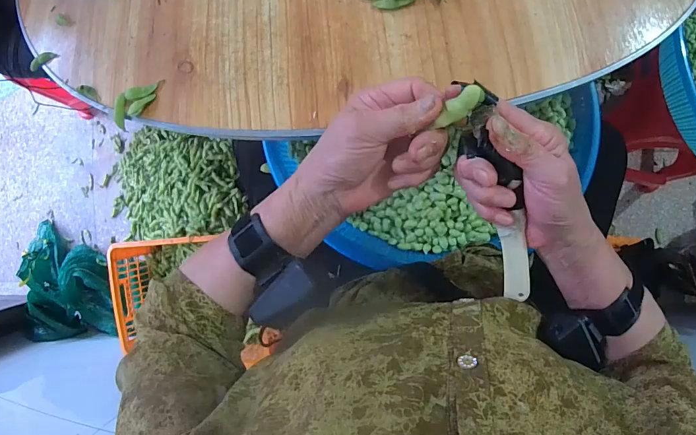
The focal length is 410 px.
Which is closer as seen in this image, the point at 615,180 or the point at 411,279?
the point at 411,279

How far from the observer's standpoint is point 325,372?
0.755 ft

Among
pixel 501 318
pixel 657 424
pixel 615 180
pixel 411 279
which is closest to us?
pixel 657 424

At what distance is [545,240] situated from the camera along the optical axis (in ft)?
0.92

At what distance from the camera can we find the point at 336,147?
279 millimetres

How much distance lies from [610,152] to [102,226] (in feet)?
4.73

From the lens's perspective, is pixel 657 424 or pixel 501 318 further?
pixel 501 318

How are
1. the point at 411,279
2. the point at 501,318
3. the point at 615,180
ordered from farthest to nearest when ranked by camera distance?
the point at 615,180 > the point at 411,279 > the point at 501,318

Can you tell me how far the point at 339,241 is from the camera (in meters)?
0.48

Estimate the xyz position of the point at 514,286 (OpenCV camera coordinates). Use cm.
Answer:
(13.5, 5.6, 30.8)

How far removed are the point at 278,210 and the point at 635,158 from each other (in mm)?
1126

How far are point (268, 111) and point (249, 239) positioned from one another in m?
0.12

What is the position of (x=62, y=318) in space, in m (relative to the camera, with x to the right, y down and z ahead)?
(-1.019, 0.332, 1.139)

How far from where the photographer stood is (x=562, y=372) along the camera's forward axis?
0.22 metres

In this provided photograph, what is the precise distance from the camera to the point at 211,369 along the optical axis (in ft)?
0.94

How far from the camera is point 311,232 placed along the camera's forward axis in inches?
12.54

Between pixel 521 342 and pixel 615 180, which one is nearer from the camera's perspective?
pixel 521 342

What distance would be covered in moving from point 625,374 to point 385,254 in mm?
305

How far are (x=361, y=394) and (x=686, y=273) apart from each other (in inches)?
44.79

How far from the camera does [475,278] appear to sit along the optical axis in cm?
40.0

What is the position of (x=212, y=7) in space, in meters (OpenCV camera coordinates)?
(-0.139, -0.211, 0.354)

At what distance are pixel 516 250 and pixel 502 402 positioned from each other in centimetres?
13.0

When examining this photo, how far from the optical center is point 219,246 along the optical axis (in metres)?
0.32
